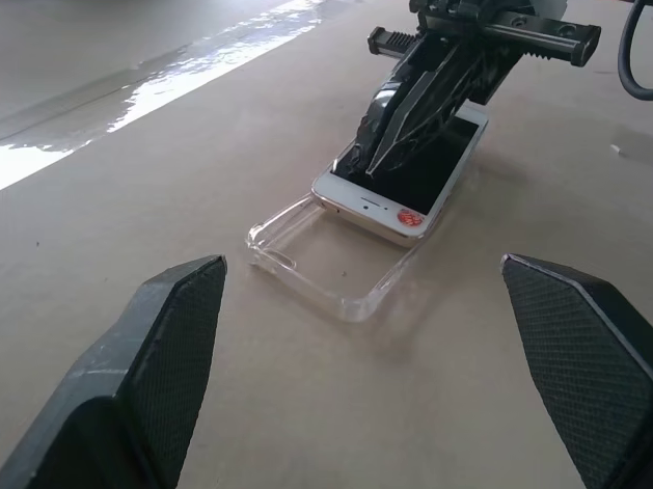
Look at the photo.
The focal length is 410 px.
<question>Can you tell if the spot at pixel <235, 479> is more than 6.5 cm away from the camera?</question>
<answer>yes</answer>
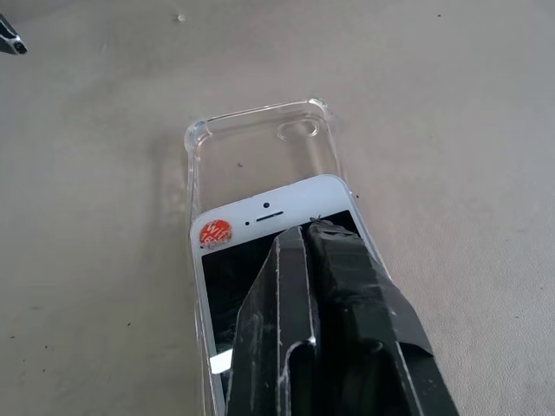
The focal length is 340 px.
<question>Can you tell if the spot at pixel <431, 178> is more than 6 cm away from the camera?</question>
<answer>yes</answer>
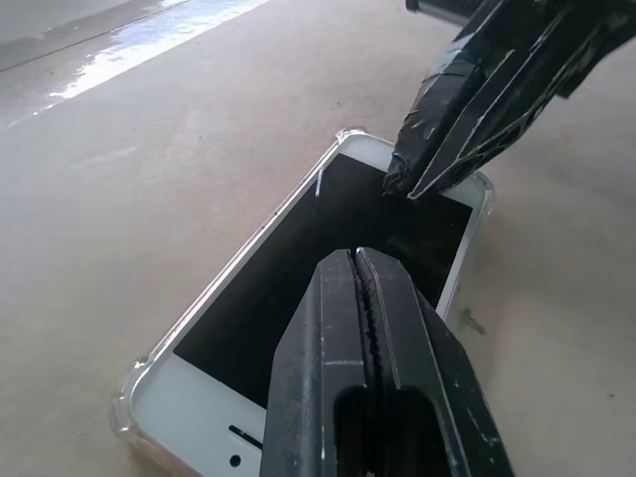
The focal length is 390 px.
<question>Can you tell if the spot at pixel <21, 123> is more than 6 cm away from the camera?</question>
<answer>yes</answer>
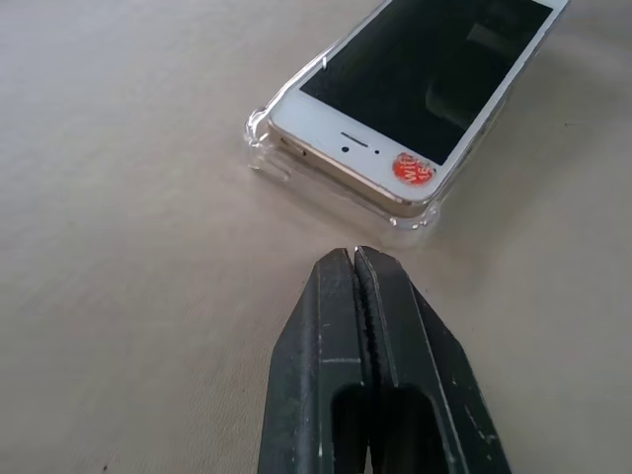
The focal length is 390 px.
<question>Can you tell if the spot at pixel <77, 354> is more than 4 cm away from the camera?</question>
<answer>yes</answer>
